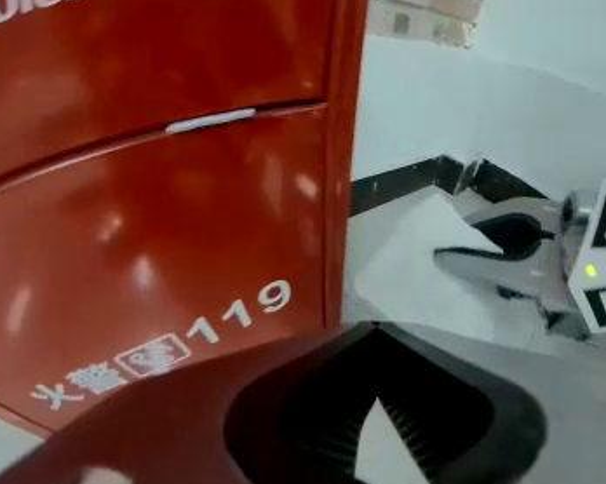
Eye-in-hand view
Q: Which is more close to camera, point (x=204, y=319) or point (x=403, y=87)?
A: Point (x=204, y=319).
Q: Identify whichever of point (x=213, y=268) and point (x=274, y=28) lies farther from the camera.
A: Point (x=213, y=268).
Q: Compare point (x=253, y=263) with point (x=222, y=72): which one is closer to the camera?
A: Point (x=222, y=72).
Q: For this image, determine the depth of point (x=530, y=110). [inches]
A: 14.6 in.
